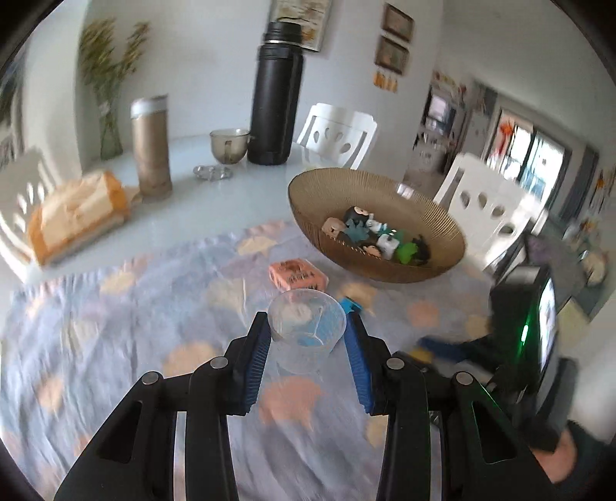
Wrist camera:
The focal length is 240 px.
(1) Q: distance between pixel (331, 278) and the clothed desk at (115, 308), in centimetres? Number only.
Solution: 26
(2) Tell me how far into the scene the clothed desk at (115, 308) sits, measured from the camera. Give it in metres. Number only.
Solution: 0.20
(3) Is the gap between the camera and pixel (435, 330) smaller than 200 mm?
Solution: no
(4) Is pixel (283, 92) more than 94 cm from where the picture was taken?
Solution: no
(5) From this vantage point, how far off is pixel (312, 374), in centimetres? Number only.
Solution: 19
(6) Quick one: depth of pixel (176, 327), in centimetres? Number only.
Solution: 20
